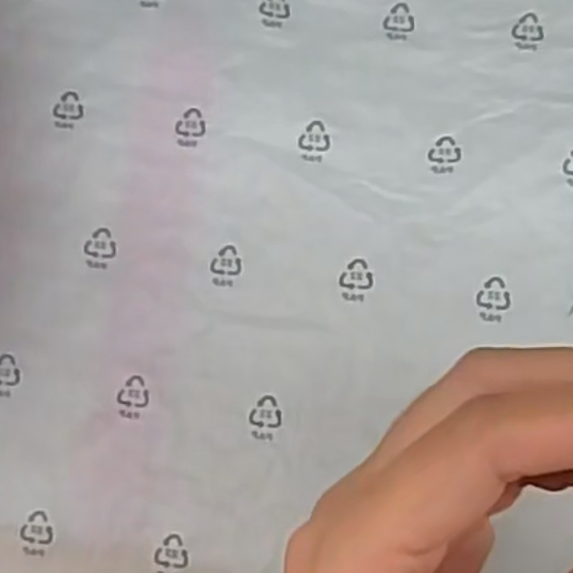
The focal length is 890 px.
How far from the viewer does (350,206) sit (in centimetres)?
25.8

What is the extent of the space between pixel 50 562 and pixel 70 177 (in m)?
0.113

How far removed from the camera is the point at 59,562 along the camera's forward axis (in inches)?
9.79

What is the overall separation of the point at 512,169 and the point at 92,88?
131mm

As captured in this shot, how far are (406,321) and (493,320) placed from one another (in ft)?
0.081

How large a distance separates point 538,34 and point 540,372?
0.142 m

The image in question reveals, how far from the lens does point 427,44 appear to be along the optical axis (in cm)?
27.3

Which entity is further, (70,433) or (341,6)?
(341,6)

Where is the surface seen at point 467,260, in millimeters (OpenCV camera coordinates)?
(51, -7, 249)

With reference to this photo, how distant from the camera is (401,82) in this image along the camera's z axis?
0.271 m

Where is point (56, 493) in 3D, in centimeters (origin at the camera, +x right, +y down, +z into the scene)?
(-6.5, 5.8, 25.1)

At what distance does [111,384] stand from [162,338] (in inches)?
0.76

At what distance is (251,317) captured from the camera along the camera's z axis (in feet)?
0.841

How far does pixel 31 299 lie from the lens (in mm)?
267

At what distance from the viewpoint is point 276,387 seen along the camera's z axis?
0.250m

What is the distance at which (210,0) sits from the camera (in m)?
0.283

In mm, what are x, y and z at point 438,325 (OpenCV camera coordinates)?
(42, 11, 247)

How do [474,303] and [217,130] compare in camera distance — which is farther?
[217,130]

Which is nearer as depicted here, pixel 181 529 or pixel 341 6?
pixel 181 529

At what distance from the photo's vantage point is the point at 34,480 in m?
0.252

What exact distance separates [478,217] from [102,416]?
0.120 metres
